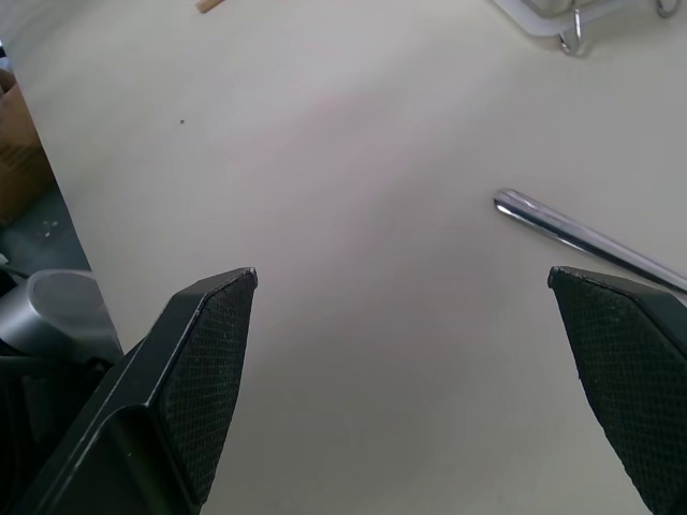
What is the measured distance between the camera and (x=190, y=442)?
0.210ft

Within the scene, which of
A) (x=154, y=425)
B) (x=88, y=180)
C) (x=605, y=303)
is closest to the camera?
(x=154, y=425)

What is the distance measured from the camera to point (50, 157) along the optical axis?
302mm

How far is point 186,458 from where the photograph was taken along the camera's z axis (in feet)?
0.205

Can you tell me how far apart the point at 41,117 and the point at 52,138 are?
33 millimetres

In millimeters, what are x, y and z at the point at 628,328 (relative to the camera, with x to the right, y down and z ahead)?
(51, 13, 73)

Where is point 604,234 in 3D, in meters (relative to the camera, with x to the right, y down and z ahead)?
(0.106, -0.009, 0.167)

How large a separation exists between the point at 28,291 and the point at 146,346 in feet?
1.321

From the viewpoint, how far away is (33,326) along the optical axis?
1.209 ft

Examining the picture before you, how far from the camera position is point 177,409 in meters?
0.062

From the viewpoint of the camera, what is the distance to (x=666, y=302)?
72 millimetres

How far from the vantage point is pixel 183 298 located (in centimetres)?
7.6

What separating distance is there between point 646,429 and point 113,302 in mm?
225

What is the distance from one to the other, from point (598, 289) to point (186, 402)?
0.079m

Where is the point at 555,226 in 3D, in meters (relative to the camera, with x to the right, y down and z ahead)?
(0.088, -0.012, 0.170)

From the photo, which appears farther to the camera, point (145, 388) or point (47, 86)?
point (47, 86)

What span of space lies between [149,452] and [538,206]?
170 mm

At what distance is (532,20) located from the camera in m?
0.216

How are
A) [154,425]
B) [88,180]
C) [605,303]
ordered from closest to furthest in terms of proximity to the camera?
[154,425], [605,303], [88,180]

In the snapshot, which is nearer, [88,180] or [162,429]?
[162,429]

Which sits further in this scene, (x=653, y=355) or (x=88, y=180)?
(x=88, y=180)

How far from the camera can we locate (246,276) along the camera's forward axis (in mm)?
98
